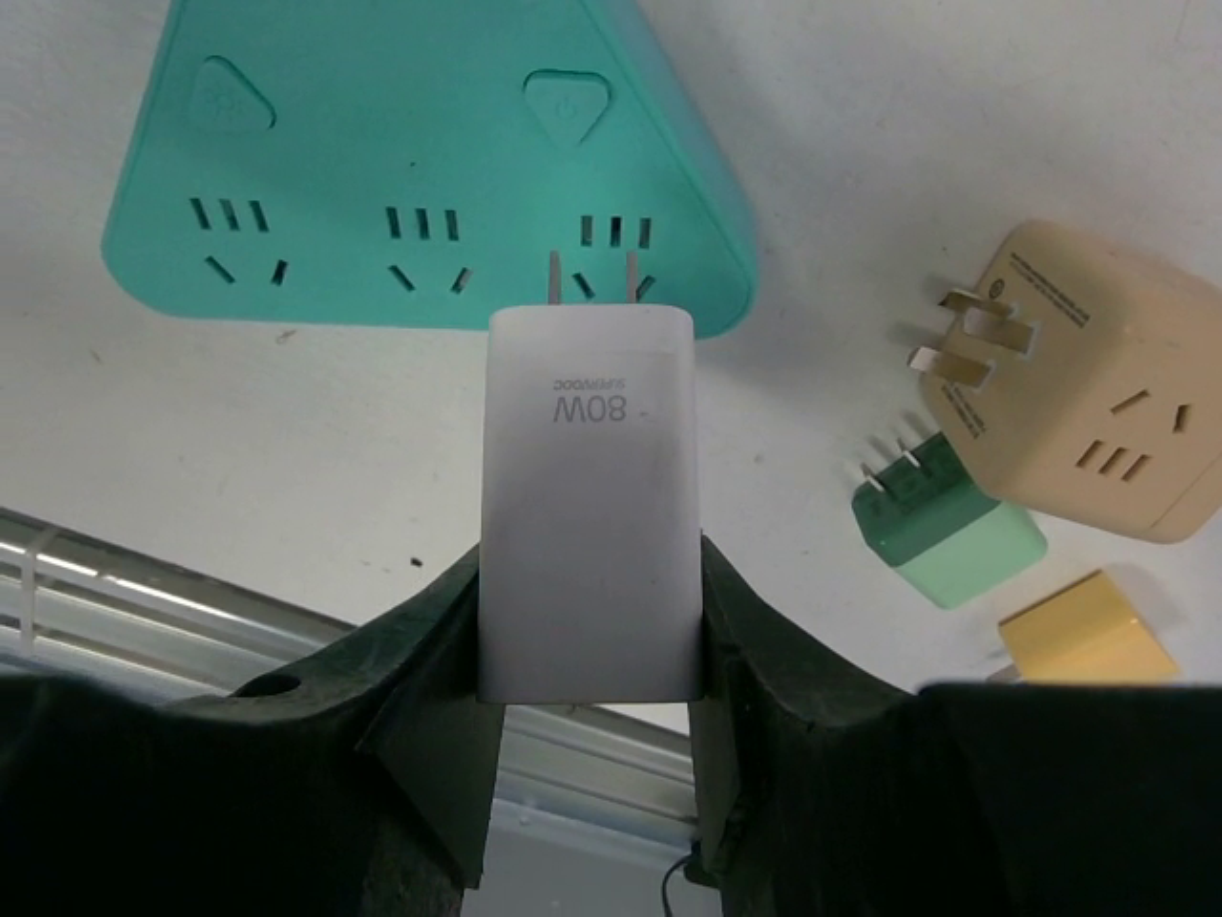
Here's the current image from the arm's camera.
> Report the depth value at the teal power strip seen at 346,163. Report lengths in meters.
Looks like 0.151 m.
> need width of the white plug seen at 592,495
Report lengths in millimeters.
About 29 mm, judging by the image.
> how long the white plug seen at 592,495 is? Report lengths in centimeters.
I'd say 5.5 cm.
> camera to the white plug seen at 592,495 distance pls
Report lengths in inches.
Roughly 4.1 in from the viewpoint.
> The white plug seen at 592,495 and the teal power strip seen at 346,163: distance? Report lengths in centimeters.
~9.5 cm
